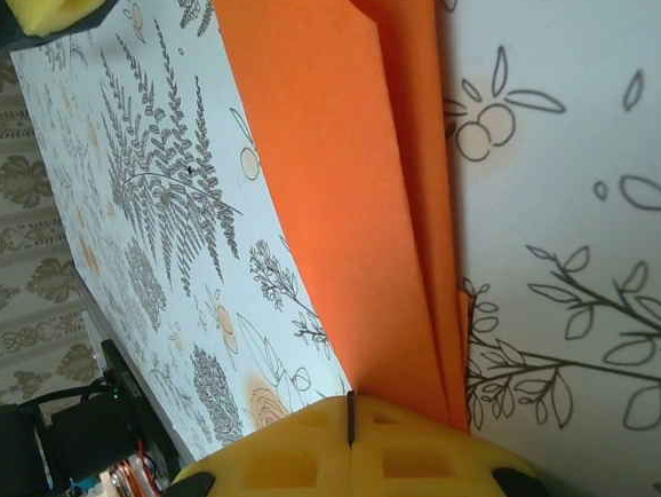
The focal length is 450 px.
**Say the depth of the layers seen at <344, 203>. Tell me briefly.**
From where the picture was taken, the layers seen at <344, 203> is about 7.3 centimetres away.

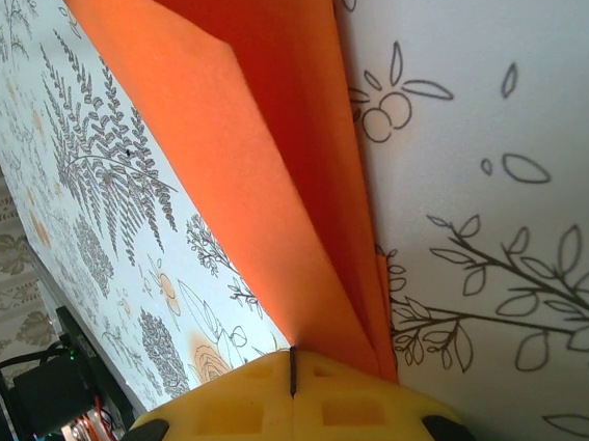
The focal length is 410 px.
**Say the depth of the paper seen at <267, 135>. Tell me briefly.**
From where the picture was taken, the paper seen at <267, 135> is about 6.2 centimetres away.

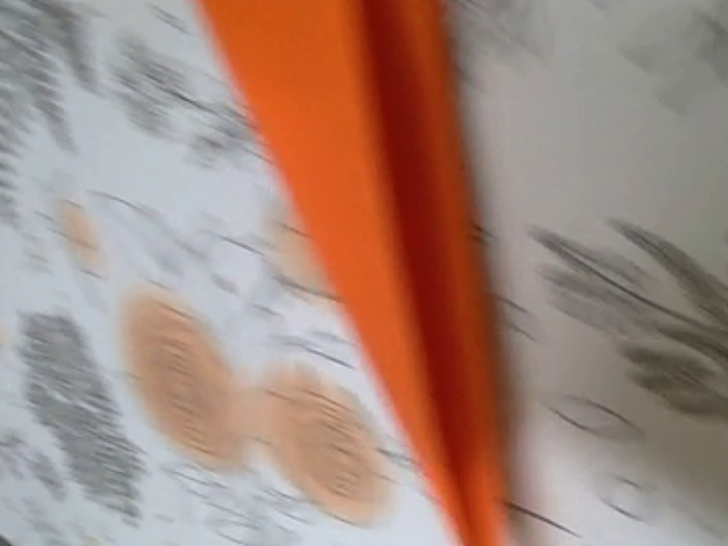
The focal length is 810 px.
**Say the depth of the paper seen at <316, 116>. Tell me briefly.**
From where the picture was taken, the paper seen at <316, 116> is about 11.2 centimetres away.

